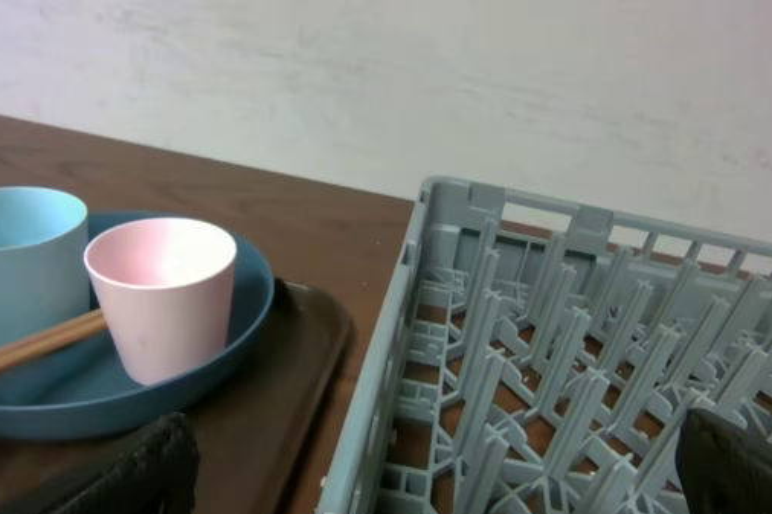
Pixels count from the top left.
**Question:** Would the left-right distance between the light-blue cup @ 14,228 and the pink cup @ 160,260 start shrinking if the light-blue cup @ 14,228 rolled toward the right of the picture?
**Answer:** yes

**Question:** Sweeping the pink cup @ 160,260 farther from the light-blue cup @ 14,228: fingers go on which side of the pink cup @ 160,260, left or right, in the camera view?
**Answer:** left

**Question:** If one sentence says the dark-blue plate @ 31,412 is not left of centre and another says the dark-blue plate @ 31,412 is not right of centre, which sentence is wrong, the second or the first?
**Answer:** the first

